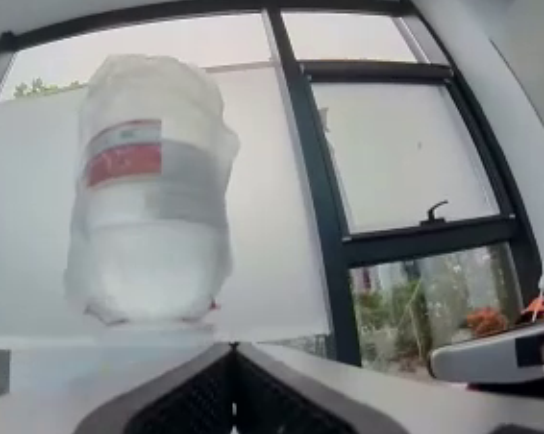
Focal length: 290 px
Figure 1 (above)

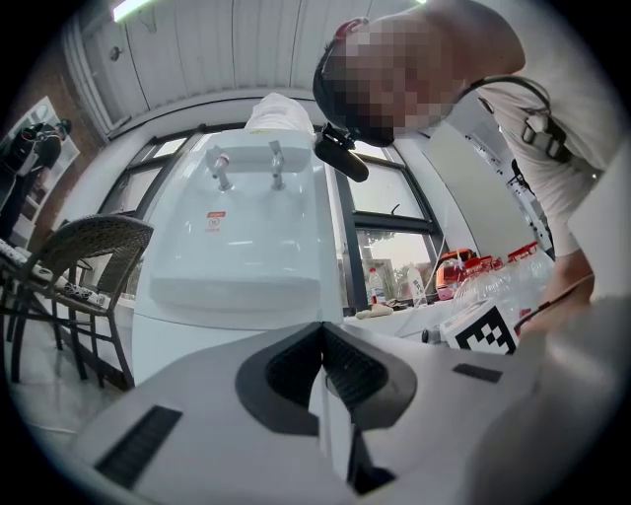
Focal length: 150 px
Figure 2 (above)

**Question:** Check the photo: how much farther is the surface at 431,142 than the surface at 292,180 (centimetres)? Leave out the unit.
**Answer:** 83.1

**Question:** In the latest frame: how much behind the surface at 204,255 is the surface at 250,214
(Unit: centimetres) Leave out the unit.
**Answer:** 4.7

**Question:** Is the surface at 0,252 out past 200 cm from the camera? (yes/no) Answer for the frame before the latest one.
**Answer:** No.

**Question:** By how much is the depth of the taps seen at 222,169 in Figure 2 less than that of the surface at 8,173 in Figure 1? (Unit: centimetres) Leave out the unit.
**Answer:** 76.8

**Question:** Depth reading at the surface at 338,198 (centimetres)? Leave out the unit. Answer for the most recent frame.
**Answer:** 106.6

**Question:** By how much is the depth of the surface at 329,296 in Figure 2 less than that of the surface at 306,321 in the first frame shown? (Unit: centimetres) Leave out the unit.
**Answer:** 75.9

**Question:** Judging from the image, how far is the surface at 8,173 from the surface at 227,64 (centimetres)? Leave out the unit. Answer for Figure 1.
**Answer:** 117.1

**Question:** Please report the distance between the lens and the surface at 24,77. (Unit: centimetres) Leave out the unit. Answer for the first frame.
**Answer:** 119.3

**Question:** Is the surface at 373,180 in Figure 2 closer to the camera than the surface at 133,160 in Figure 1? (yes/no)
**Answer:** No.

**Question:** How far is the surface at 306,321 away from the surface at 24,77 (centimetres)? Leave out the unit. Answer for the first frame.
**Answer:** 192.2

